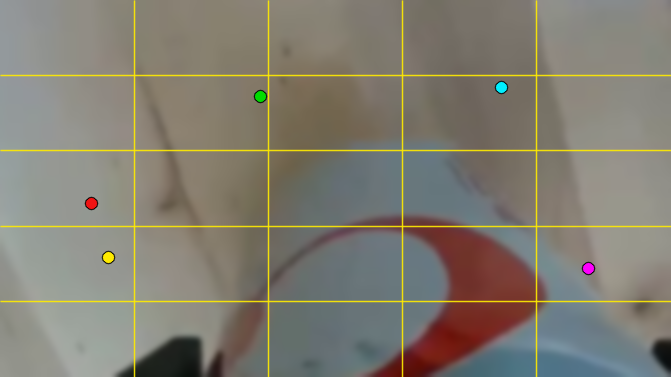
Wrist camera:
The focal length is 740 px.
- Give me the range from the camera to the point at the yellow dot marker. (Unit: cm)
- 17.8 centimeters.
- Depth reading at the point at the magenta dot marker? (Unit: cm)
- 18.1 centimeters.
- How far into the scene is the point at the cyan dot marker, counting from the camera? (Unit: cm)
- 17.0 centimeters.
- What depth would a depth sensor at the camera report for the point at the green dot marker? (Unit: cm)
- 17.0 centimeters.
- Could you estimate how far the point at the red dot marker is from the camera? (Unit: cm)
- 17.5 centimeters.
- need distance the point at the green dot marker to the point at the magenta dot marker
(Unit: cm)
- 9.0 centimeters.
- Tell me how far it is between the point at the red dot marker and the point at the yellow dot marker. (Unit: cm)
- 1.3 centimeters.
